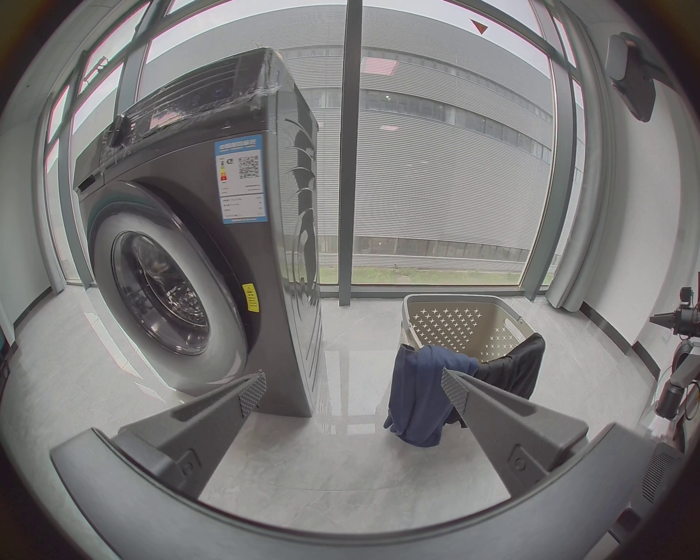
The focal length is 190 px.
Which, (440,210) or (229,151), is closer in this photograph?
(229,151)

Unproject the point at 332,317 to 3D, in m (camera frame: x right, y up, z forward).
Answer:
(-0.089, -0.198, 0.987)

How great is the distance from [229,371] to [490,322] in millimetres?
777

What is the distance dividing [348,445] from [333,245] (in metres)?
0.898

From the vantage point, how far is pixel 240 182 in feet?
0.661

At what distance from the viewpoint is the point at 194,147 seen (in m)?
0.171

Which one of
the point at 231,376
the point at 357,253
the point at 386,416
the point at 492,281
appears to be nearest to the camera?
the point at 231,376

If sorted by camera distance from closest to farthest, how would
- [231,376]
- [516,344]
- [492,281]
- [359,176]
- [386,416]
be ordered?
[231,376]
[516,344]
[386,416]
[359,176]
[492,281]

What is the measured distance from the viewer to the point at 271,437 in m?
0.450

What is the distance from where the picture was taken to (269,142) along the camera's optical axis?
18.7 cm

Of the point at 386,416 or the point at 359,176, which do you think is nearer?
the point at 386,416

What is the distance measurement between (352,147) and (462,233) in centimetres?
82.6

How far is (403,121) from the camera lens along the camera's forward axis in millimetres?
766

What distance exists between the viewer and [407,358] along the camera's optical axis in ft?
1.135

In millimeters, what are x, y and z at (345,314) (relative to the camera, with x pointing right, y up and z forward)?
(-24, -186, 1020)

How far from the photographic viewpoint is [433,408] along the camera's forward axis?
0.331 metres

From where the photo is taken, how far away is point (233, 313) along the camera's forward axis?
247 millimetres

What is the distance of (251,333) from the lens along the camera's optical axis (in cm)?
32.2

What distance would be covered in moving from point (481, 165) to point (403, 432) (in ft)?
4.321

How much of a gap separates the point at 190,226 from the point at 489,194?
1378mm

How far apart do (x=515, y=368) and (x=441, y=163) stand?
1.003 m

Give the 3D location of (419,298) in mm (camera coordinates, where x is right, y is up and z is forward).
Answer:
(208, -56, 548)

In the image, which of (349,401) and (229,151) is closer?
(229,151)
